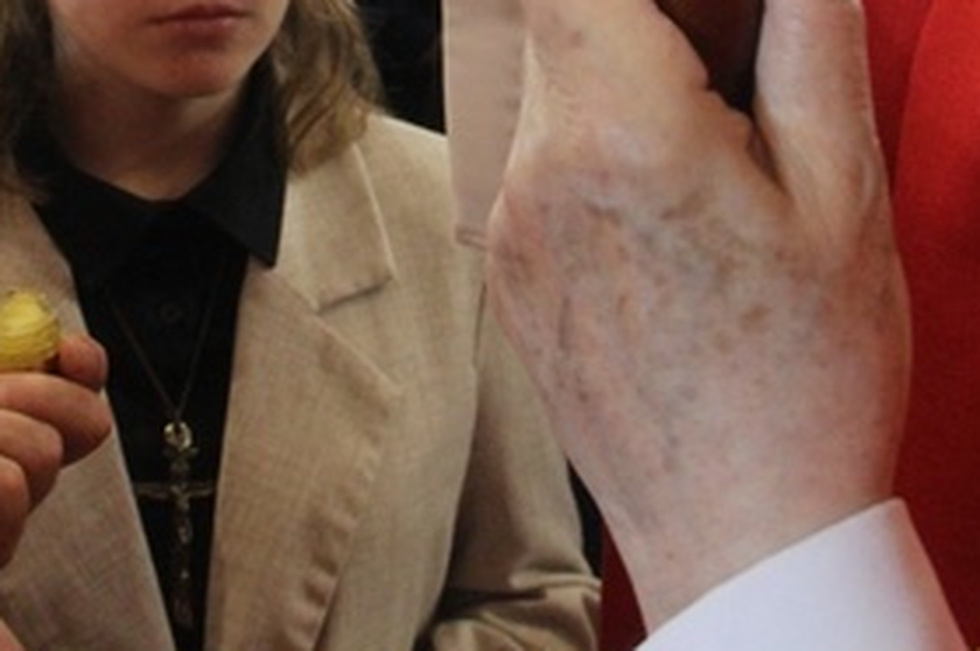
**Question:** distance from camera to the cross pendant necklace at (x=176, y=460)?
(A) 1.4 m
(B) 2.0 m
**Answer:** A

